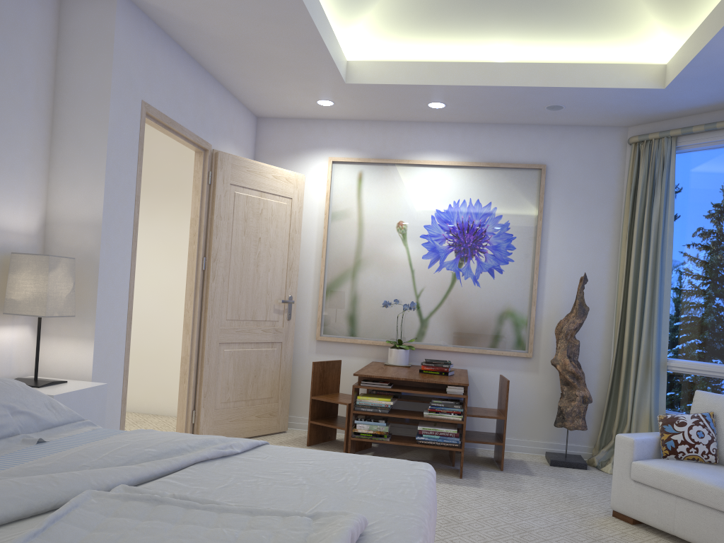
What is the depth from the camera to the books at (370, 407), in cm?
412.3
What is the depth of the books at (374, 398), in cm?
413.0
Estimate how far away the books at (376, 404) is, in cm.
412.8
